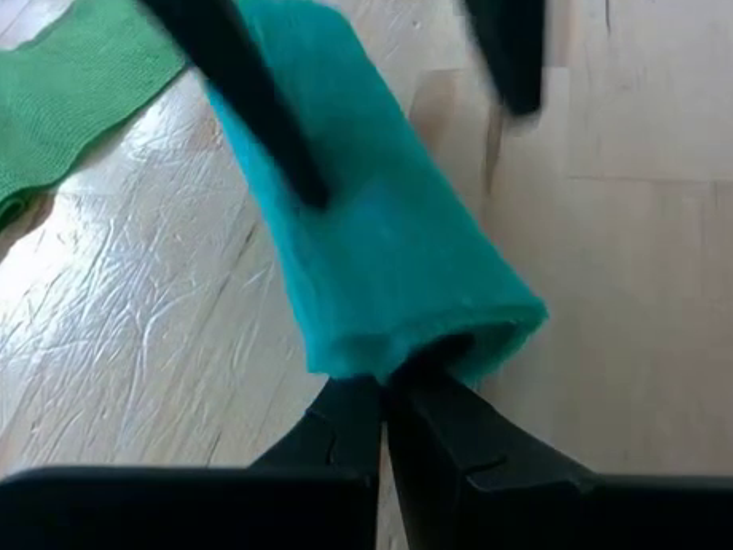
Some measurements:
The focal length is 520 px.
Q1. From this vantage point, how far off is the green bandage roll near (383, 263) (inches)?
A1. 3.6 inches

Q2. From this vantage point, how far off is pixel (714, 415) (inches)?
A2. 4.0 inches

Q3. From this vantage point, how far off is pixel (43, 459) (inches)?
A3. 4.8 inches

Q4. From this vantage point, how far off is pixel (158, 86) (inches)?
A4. 7.5 inches

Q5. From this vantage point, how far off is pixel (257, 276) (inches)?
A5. 5.5 inches

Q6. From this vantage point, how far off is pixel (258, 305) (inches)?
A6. 5.3 inches

